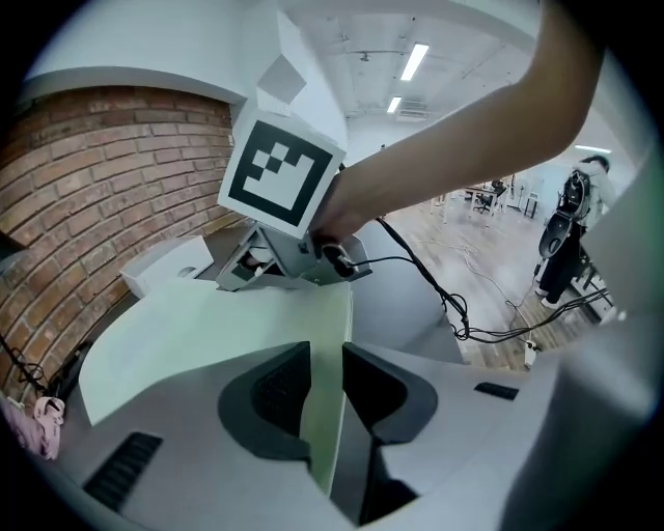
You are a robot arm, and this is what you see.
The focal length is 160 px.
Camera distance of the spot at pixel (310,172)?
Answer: 8.8 centimeters
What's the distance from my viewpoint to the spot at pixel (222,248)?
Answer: 47.4 centimeters
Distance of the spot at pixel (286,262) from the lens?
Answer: 12.1 centimeters
